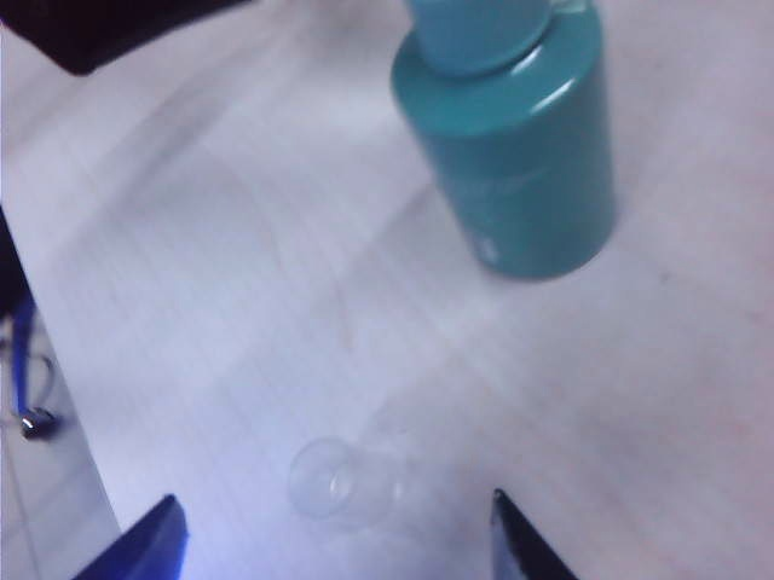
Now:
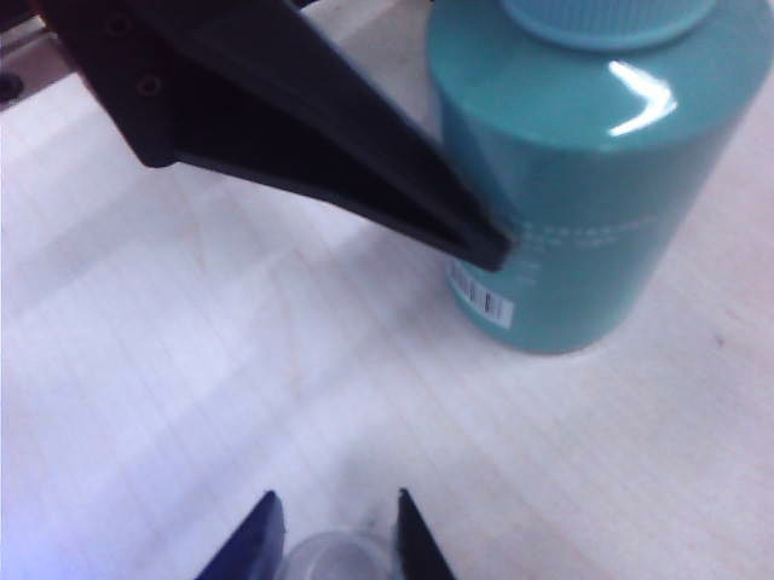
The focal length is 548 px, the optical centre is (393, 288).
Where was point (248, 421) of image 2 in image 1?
[317, 369]
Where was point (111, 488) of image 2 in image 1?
[231, 422]
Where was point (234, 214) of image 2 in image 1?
[299, 224]
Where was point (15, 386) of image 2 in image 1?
[164, 361]
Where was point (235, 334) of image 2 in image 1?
[305, 310]
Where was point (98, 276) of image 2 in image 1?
[211, 280]
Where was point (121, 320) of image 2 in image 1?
[229, 309]
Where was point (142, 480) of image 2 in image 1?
[250, 415]
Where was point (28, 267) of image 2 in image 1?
[165, 280]
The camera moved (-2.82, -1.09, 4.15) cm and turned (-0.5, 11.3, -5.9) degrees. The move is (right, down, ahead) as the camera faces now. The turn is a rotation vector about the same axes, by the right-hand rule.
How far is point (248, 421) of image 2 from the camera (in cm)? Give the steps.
Same point in image 1: (317, 369)
Lens distortion: small
Corrected for the turn = (317, 369) rotated by (0.5, -11.3, 5.9) degrees = (194, 354)
Disparity in y = 354 − 421 = -67 px
Pixels from centre = 354 − 288 = 66 px
Depth = (focal length × move down − pixels from centre × move ahead) ÷ disparity = (548 × (-1.09) − 66 × 4.15) ÷ (-67) = (-597.32 − 273.9) ÷ (-67) = -871.22 ÷ (-67) = 13.0 cm
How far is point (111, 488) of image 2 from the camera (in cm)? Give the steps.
Same point in image 1: (231, 422)
Lens distortion: small
Corrected for the turn = (231, 422) rotated by (0.5, -11.3, 5.9) degrees = (91, 404)
Disparity in y = 404 − 488 = -84 px
Pixels from centre = 404 − 288 = 116 px
Depth = (focal length × move down − pixels from centre × move ahead) ÷ disparity = (548 × (-1.09) − 116 × 4.15) ÷ (-84) = (-597.32 − 481.4) ÷ (-84) = -1078.72 ÷ (-84) = 12.8 cm
